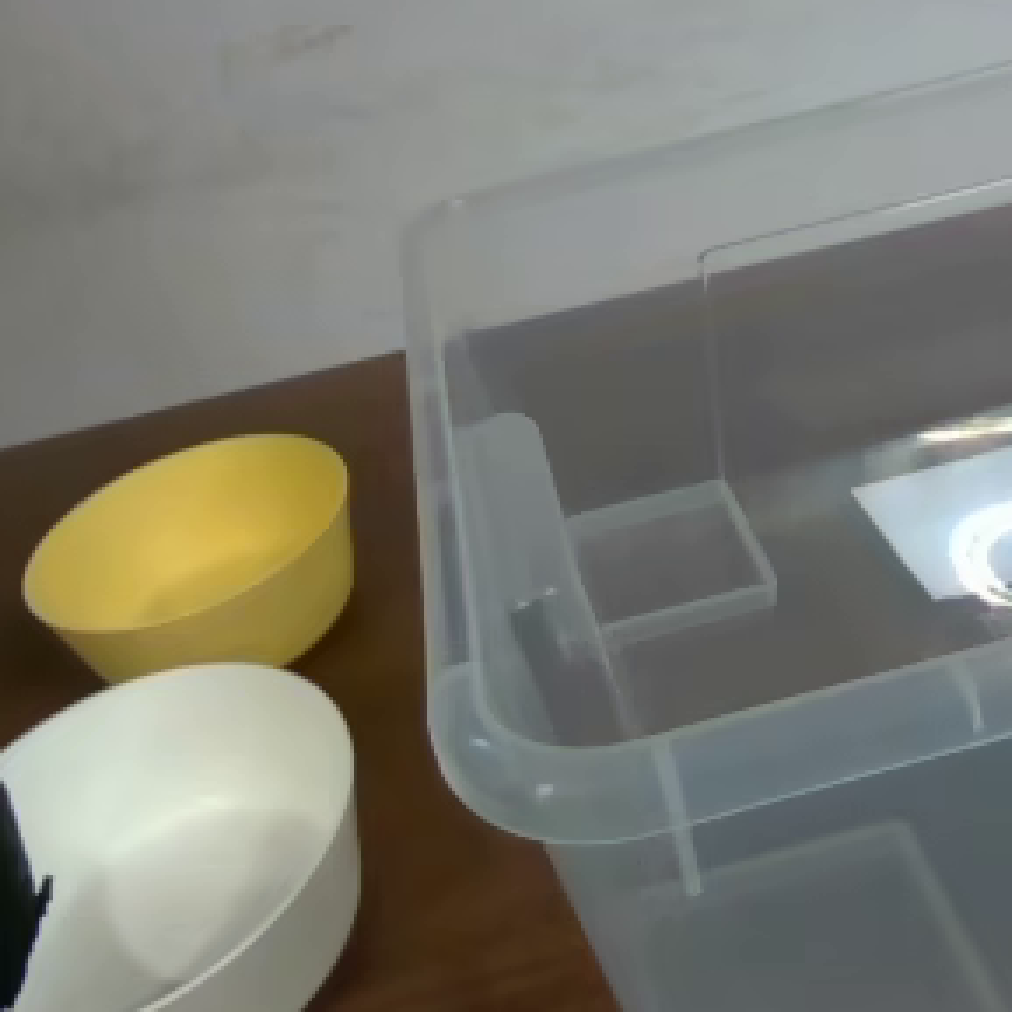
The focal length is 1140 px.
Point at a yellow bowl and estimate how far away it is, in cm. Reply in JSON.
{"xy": [197, 565], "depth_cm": 44.6}
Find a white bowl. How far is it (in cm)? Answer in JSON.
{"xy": [180, 782], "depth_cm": 33.9}
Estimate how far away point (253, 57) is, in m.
0.560
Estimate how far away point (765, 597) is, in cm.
38.1
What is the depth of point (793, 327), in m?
0.414
